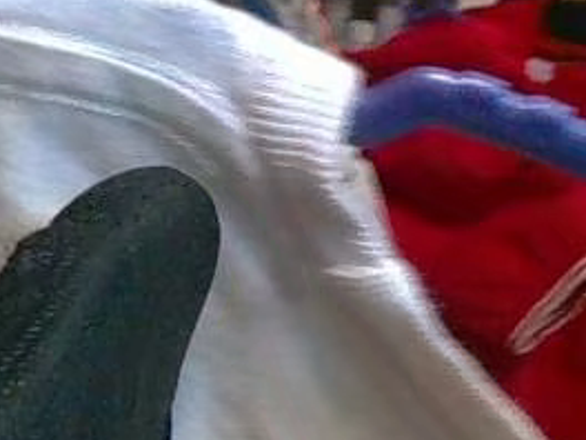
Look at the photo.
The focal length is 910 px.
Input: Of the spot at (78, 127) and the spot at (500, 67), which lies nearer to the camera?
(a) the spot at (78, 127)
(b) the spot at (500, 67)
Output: a
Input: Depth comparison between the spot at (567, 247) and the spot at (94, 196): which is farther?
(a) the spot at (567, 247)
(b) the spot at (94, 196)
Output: a
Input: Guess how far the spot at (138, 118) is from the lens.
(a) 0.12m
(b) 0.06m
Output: a
